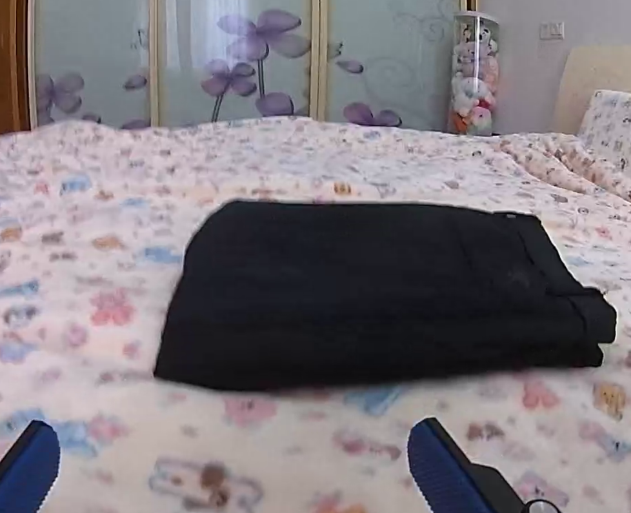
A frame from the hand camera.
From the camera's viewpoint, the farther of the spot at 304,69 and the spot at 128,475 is the spot at 304,69.
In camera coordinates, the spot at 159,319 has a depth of 255 millimetres.
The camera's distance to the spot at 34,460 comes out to 76 millimetres.
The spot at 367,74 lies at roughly 2158 millimetres from the camera.
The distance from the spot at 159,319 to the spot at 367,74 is 2203 millimetres.
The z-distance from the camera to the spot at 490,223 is 381 millimetres.
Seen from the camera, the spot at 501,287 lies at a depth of 285 millimetres.
